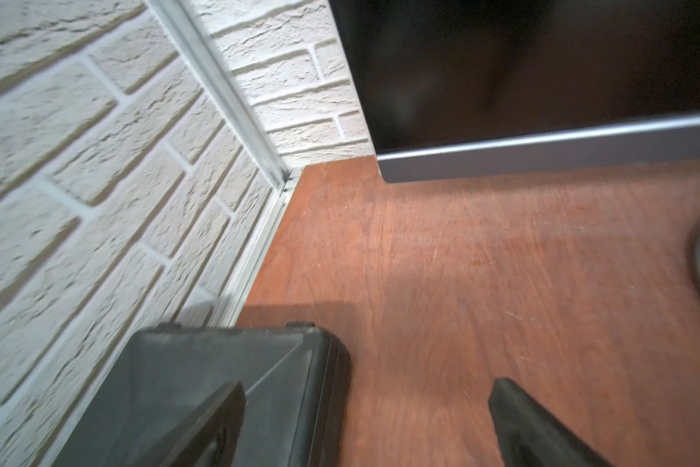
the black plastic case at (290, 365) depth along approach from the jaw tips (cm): 7.1
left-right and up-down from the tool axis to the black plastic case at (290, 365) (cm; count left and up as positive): [6.0, -8.1]
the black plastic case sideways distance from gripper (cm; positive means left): 6.0
